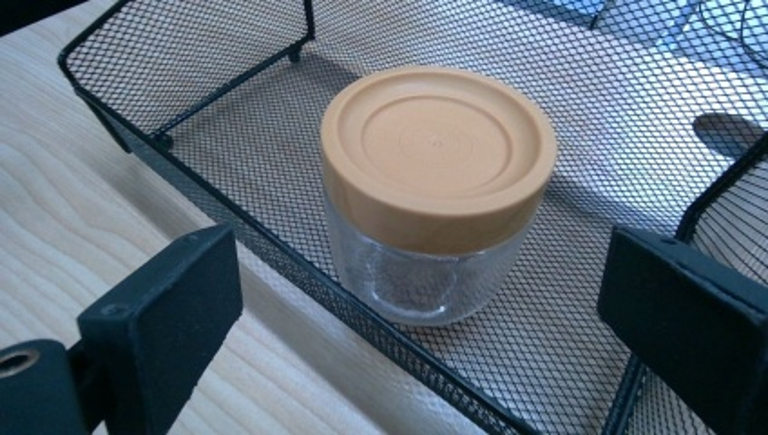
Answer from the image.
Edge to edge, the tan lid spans 72 mm.
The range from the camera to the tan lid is 133 mm.
